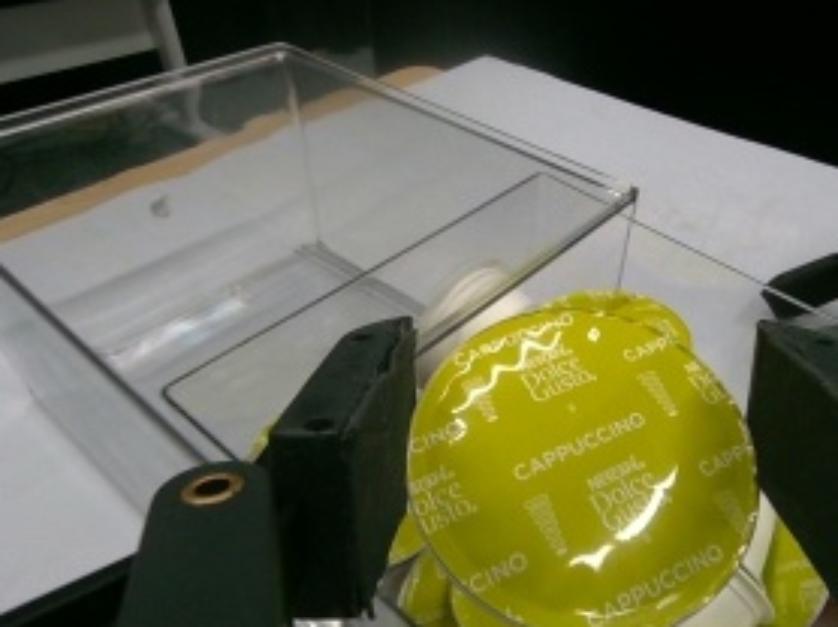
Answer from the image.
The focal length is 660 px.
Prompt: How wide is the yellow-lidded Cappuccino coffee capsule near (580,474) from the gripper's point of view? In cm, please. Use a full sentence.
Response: The yellow-lidded Cappuccino coffee capsule near (580,474) has a width of 4.3 centimetres.

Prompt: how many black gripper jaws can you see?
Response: two

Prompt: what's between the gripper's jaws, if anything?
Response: a coffee capsule with a yellow-green lid

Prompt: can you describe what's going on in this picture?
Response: a black gripper is positioned around a shiny yellow-green nescafé dolce gusto cappuccino capsule, with more capsules around and beneath it. behind them is a clear plastic bin with a divider, sitting on a white surface. the background is mostly dark.

